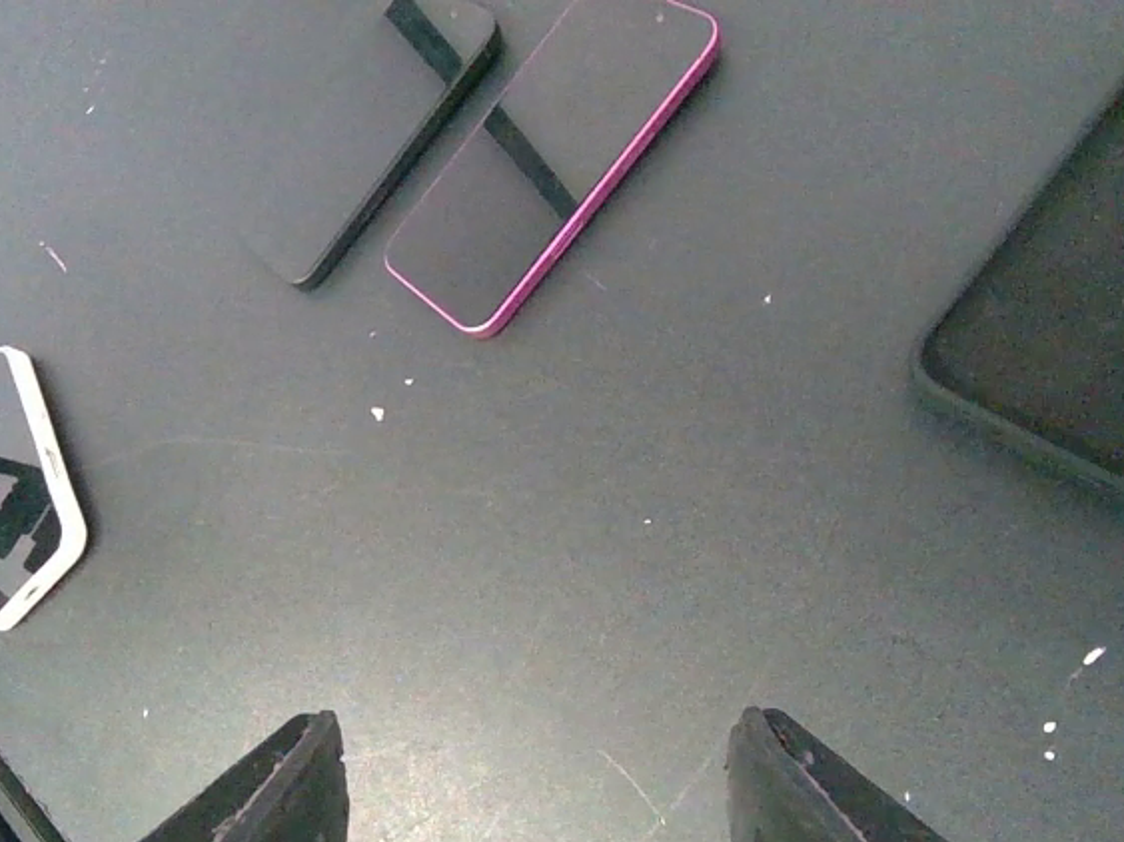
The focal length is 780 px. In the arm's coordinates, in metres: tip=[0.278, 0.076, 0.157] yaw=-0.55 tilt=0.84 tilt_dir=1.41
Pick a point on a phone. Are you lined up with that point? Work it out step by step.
Phone: at (617, 64)
Where the gripper would land if lowered straight down: (737, 739)
Gap right in the picture ≈ -0.023 m
Gap up in the picture ≈ 0.246 m
Picture right, in the arm's axes = (cos(yaw), sin(yaw)) = (cos(-0.55), sin(-0.55)) = (0.853, -0.523)
Picture up, in the arm's axes = (-sin(yaw), cos(yaw)) = (0.523, 0.853)
Move = gap right * picture right + gap up * picture up = -0.023 * (0.853, -0.523) + 0.246 * (0.523, 0.853) = (0.109, 0.222) m
Target = tip + move = (0.278, 0.076) + (0.109, 0.222) = (0.387, 0.298) m
Length of the move = sqrt(0.109^2 + 0.222^2) = 0.247 m
Lined up (within 0.02 m)? 0.247 >= 0.02, so no
